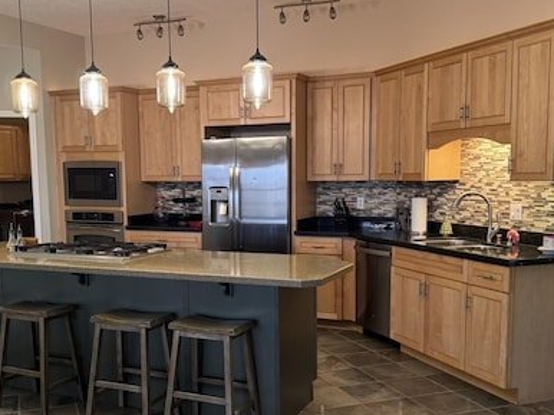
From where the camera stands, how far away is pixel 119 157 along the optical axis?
20.1 ft

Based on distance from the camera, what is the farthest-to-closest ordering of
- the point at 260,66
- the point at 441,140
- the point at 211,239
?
the point at 211,239 > the point at 441,140 > the point at 260,66

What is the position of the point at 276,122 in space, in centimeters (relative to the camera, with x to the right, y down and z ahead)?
(-1, -77, 559)

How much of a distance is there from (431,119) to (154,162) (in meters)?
2.91

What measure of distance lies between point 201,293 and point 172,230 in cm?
261

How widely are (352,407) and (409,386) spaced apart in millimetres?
562

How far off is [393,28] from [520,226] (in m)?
2.22

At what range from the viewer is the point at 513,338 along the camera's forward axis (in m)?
3.55

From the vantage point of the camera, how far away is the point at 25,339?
3.87 meters

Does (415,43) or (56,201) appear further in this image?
(56,201)

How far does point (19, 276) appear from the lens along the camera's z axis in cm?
386

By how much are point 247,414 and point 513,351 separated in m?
1.59

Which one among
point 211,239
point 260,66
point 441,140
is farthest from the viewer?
point 211,239

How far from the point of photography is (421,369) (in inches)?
169

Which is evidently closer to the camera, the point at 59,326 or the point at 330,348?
the point at 59,326

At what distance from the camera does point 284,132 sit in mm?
5725

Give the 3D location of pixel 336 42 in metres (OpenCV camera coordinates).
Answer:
(0.55, -1.55, 5.85)

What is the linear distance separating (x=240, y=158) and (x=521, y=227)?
95.8 inches

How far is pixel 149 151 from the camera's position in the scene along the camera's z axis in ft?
20.5

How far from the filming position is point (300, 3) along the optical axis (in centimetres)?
571

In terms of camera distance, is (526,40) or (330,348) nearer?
(526,40)

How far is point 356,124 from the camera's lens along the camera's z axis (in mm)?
5528

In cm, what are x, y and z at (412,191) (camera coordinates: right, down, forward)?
(122, -14, 555)
